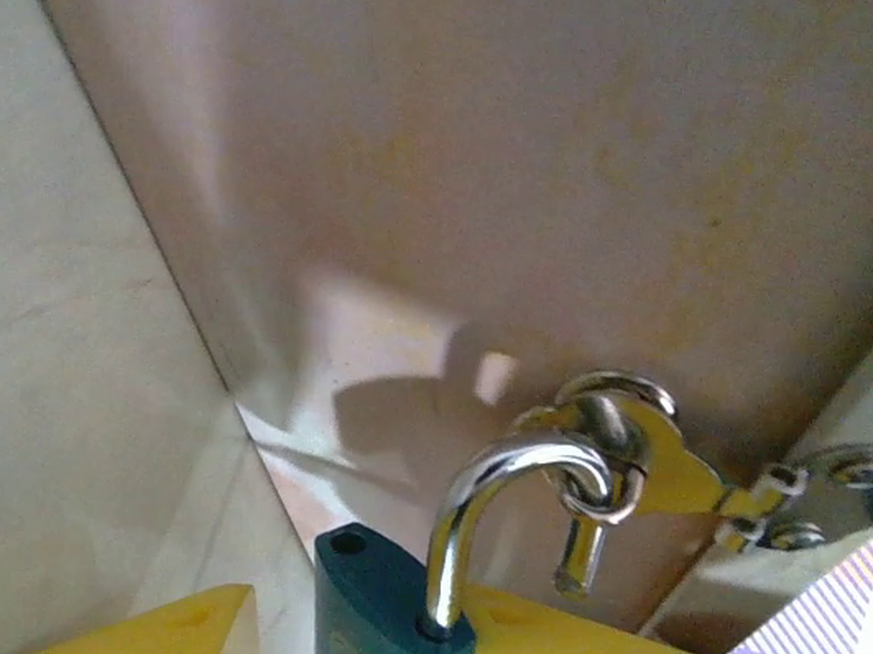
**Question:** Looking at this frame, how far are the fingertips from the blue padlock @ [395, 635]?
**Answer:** Roughly 2.5 centimetres

